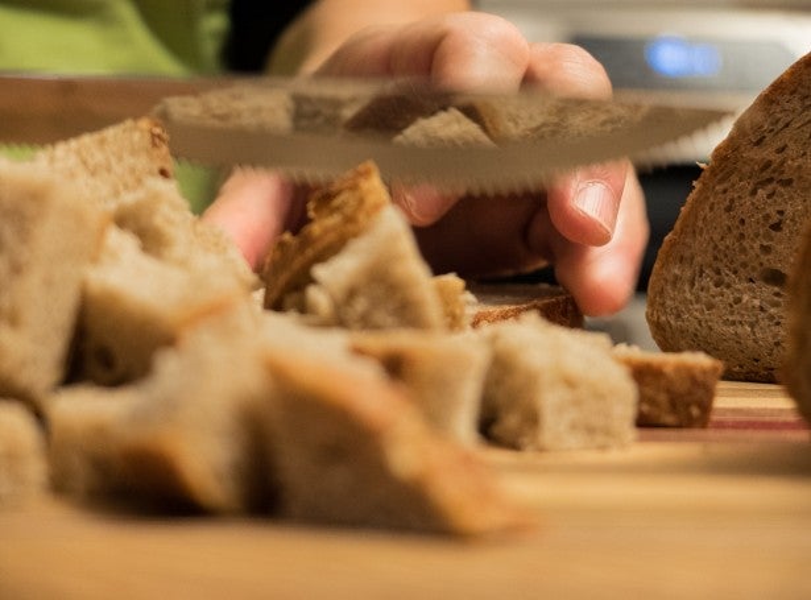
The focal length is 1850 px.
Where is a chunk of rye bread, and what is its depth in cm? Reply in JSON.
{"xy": [373, 458], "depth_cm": 32.3}
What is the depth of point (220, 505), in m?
0.332
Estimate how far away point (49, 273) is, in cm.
35.9
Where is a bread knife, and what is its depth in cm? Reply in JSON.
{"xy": [429, 157], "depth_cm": 49.6}
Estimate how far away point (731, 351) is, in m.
0.504
